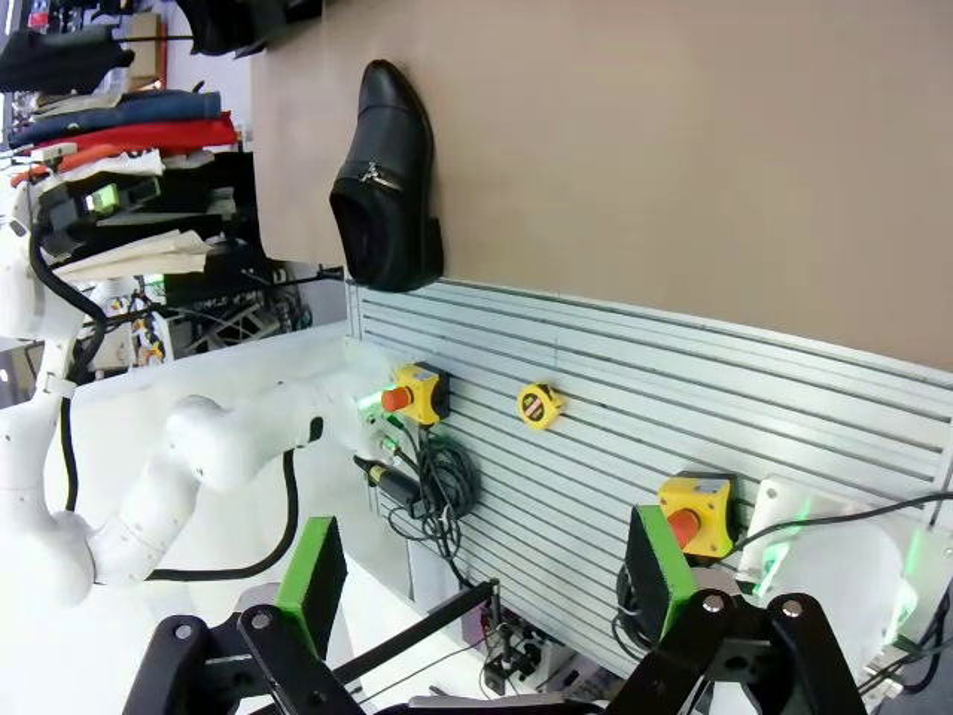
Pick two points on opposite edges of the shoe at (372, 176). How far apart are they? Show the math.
Physical size ≈ 10.8 cm
Edges: (333, 180), (433, 172)
Apparent size = √((433 − 333)² + (180 − 172)²) = 100 px
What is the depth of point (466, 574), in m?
0.980
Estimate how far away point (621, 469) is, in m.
0.656
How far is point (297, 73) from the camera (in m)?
0.739
